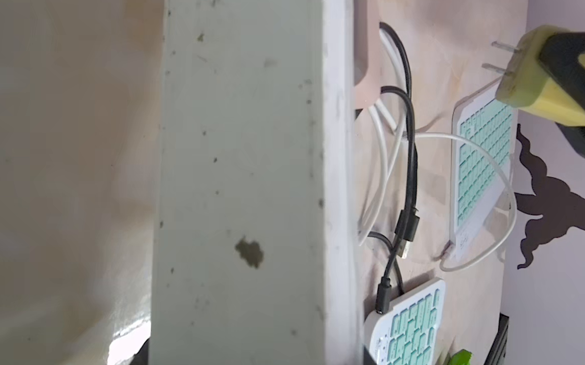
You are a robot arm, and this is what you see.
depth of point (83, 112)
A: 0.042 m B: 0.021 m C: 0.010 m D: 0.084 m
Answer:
D
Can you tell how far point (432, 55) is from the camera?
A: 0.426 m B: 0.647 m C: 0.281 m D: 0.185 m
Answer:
C
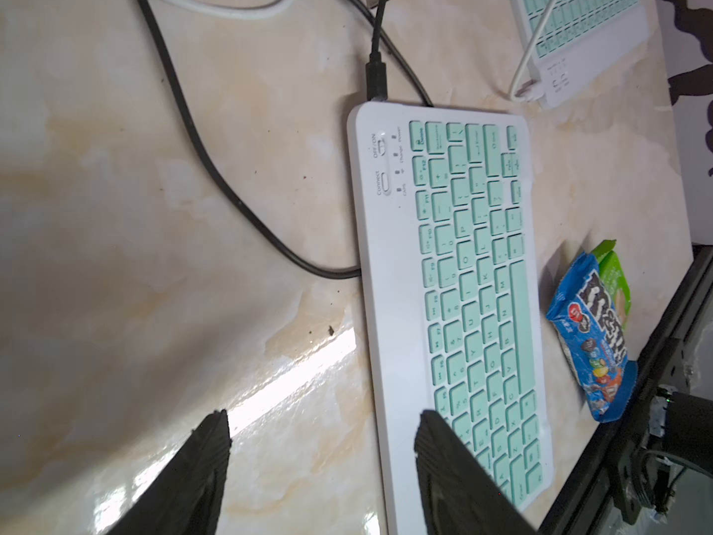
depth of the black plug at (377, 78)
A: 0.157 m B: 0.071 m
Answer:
A
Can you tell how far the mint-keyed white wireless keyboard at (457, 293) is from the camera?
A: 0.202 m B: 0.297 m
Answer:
A
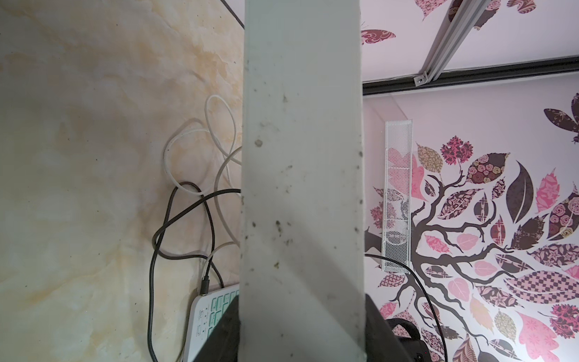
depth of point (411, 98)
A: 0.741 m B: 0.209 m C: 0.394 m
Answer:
A
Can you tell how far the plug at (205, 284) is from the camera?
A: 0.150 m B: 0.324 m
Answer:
B
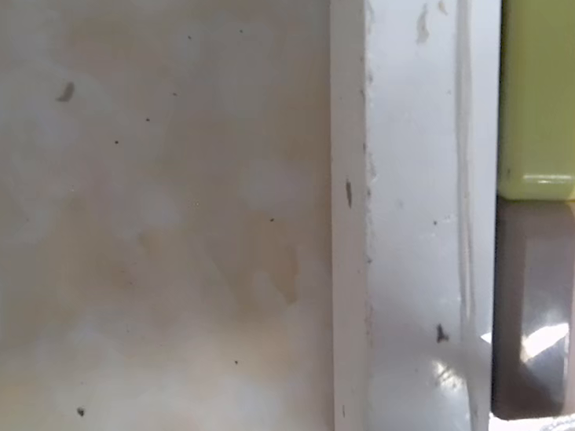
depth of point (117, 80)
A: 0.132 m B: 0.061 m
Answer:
A
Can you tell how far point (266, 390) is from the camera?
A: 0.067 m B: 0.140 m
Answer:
B
